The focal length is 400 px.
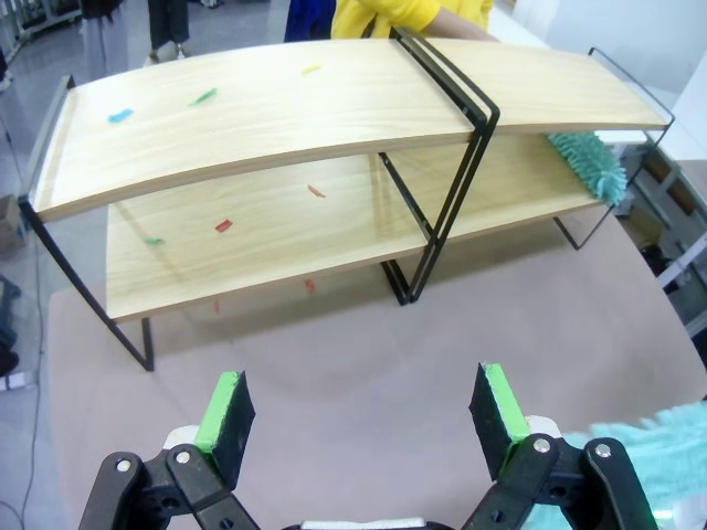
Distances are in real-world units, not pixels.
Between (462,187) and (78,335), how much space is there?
60.4cm

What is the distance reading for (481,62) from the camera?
1.449ft

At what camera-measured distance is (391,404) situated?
0.54 meters

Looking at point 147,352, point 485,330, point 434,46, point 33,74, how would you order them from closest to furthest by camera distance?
point 434,46 < point 147,352 < point 485,330 < point 33,74

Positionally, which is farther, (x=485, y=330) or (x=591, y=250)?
(x=591, y=250)

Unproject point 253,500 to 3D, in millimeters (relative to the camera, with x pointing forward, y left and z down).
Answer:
(450, 129, 298)

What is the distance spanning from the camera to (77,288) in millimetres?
340

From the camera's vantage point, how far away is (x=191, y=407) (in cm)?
50.7

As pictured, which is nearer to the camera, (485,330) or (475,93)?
(475,93)

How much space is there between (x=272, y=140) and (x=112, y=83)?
222 millimetres

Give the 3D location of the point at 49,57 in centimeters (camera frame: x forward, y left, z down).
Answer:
(227.2, 251.6, -176.3)

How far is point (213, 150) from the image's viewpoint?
0.987 ft

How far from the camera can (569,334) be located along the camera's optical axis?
24.97 inches

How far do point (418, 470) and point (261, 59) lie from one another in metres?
0.55

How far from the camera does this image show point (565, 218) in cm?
78.6

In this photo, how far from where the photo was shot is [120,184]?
27.3 centimetres

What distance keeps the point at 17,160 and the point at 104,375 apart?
206.3cm

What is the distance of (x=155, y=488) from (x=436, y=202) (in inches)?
20.22

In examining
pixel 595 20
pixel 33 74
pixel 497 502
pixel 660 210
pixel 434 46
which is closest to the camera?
pixel 497 502

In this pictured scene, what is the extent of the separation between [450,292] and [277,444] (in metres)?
0.36

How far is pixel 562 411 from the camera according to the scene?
1.825ft

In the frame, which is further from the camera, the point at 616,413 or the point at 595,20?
the point at 595,20

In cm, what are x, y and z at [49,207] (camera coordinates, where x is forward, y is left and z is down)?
(25.5, 24.5, -5.2)
